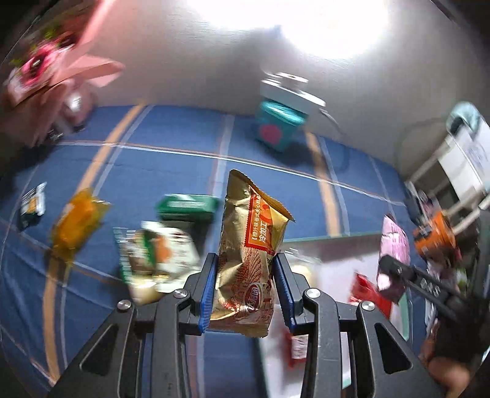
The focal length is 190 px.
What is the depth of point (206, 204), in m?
0.223
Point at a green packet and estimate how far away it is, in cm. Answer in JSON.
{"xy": [176, 206], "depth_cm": 21.4}
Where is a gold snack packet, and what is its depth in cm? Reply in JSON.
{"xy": [254, 223], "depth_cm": 10.7}
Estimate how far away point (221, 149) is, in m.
0.331
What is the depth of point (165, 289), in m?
0.167
